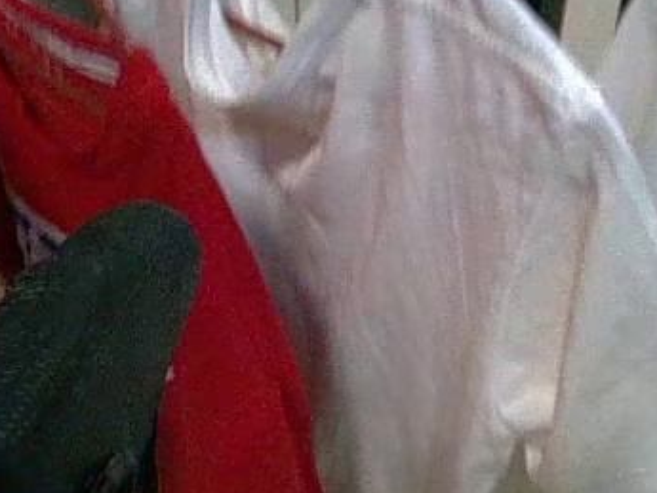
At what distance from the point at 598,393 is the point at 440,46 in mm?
152

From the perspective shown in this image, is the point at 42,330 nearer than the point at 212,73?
Yes

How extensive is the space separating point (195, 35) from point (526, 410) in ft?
0.764

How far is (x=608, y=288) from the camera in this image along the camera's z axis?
0.933 ft

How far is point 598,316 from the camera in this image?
292mm

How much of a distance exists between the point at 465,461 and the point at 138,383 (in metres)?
0.329

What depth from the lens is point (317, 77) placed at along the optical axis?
341mm

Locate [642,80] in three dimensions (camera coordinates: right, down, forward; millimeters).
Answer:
(170, -89, 405)

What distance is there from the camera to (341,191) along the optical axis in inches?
14.88

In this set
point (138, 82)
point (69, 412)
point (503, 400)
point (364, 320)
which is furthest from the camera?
point (364, 320)

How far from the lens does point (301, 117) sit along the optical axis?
365mm

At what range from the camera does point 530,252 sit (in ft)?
0.998

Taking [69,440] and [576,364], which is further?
[576,364]

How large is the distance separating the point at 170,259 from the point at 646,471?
0.292 m

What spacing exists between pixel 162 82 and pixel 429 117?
0.107 metres

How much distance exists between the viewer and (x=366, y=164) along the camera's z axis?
1.167 feet

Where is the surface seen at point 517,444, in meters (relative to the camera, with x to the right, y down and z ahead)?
(0.087, 0.091, 0.358)

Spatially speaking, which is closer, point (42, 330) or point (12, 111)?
point (42, 330)

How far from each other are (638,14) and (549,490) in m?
0.243

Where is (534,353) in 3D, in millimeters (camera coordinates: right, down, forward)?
(86, 45, 324)

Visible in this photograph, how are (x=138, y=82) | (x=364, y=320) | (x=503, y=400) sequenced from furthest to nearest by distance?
(x=364, y=320) → (x=503, y=400) → (x=138, y=82)

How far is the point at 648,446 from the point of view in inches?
12.48

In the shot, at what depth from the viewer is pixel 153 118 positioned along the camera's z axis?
0.287 m
